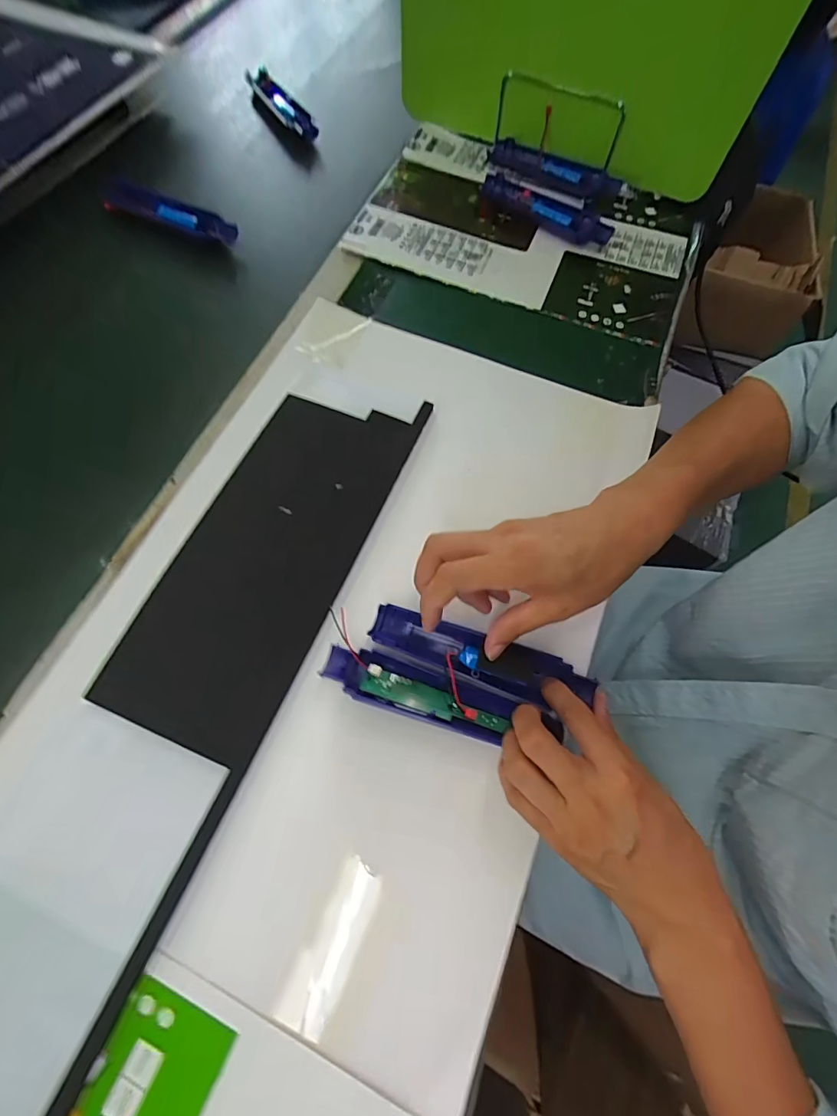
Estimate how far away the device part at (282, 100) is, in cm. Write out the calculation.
Edges: (246, 71), (315, 141)
Physical size ≈ 13.1 cm
Apparent size = √((315 - 246)² + (141 - 71)²) = 98 px
Focal length ≈ 450 px
Depth = focal length · physical size / apparent size = 450 · 13.1 / 98 = 60.2 cm
